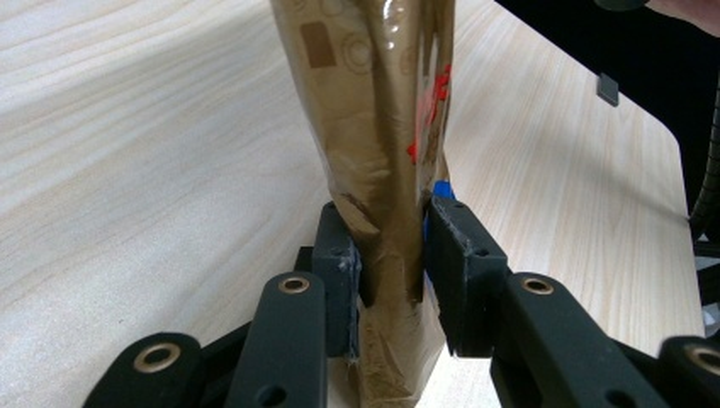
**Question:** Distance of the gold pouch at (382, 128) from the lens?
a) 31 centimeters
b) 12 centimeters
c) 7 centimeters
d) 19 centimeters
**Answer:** c) 7 centimeters

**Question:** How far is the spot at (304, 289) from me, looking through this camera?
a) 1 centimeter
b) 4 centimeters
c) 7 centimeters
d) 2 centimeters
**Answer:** c) 7 centimeters

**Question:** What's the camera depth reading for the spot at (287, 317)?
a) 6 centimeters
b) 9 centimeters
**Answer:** a) 6 centimeters

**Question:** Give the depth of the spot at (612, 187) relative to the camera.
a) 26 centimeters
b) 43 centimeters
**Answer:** a) 26 centimeters

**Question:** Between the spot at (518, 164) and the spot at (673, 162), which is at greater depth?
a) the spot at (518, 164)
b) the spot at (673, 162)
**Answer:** b) the spot at (673, 162)

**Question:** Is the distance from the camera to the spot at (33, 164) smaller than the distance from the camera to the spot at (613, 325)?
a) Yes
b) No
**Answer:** a) Yes

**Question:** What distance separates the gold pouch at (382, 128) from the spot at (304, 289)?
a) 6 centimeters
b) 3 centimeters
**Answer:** b) 3 centimeters

